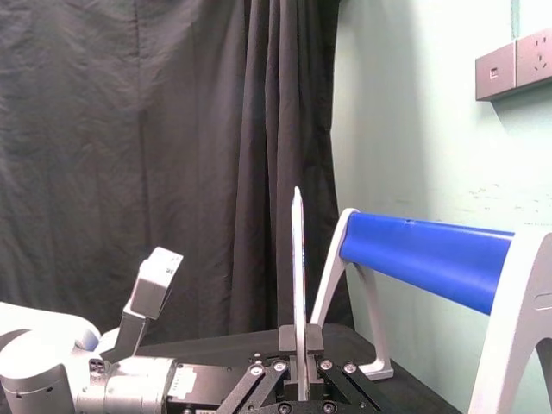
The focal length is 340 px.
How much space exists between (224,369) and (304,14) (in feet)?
3.250

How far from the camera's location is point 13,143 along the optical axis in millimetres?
1202

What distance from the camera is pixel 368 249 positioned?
0.442 metres

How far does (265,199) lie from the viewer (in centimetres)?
104.0

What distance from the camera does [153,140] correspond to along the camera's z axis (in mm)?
1170

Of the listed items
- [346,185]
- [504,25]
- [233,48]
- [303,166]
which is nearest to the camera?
[504,25]

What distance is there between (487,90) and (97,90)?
1.182 m

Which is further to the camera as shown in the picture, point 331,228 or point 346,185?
point 346,185

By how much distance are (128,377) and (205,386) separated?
7.0 centimetres

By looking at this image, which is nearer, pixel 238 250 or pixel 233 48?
pixel 238 250

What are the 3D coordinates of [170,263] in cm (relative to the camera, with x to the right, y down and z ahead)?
(-8.5, 4.0, 26.6)

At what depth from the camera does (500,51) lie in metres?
0.631

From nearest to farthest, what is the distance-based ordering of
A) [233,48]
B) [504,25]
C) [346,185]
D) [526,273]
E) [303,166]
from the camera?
[526,273] → [504,25] → [303,166] → [233,48] → [346,185]

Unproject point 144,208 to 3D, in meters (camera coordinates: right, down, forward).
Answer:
(-0.471, -0.015, 1.182)

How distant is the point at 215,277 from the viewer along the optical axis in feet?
3.739

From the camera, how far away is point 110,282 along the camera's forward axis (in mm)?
1201

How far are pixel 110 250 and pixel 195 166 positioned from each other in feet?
1.404

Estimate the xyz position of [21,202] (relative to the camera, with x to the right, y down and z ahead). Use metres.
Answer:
(-0.922, -0.037, 1.205)

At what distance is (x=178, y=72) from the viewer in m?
1.157

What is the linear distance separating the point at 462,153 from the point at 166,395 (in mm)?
759

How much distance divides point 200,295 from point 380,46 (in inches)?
39.40

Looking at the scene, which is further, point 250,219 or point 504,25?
point 250,219

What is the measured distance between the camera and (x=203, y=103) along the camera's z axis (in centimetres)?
115.6
